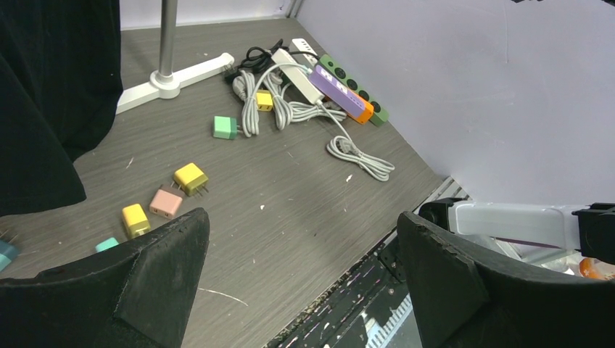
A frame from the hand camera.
Please work out how wide the yellow plug @ x=191, y=179 is. (Unit: cm) 5.1 centimetres
